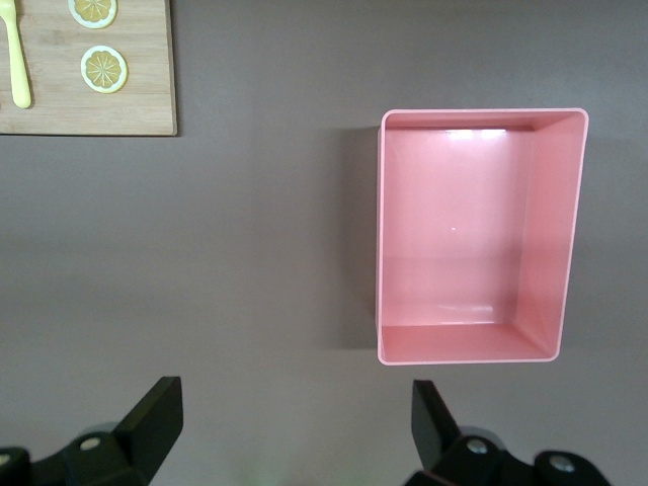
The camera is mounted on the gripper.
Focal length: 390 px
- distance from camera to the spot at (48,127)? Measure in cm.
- 53.0 centimeters
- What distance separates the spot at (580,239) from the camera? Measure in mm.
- 580 millimeters
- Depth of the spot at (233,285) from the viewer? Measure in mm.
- 592 millimeters
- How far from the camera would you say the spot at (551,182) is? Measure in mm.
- 515 millimeters
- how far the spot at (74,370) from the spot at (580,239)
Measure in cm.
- 81.0 centimeters
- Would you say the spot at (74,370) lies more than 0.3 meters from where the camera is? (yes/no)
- Yes
